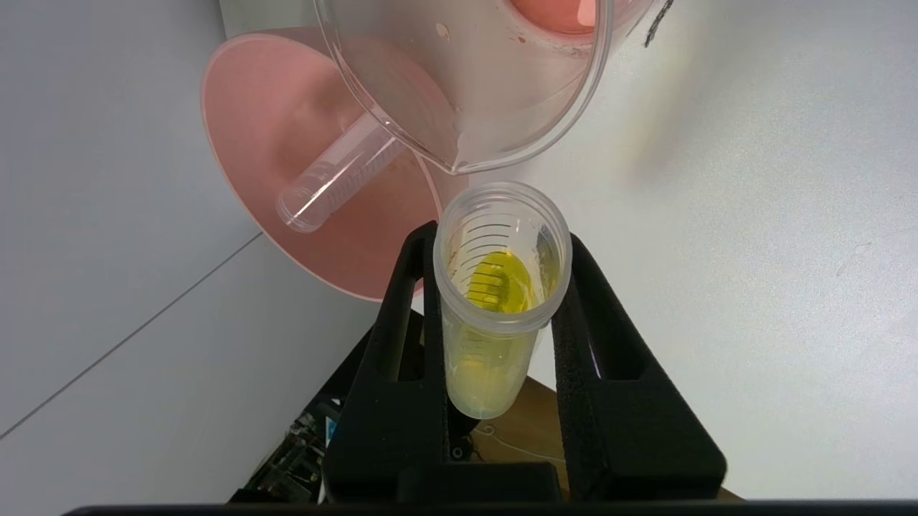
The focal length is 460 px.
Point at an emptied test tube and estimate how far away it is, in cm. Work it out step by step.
Pixel: (368, 147)
Opposite edges: (319, 157), (353, 194)
Apparent span = sqrt((353 - 319)^2 + (194 - 157)^2) = 50 px
Actual span ≈ 2.8 cm
Distance from the camera = focal length * actual span / apparent span = 460 * 2.8 / 50 = 25.8 cm
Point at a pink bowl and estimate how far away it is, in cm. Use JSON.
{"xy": [282, 108], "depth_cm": 26.7}
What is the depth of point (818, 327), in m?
0.232
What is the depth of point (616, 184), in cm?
23.8
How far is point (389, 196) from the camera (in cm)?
30.1
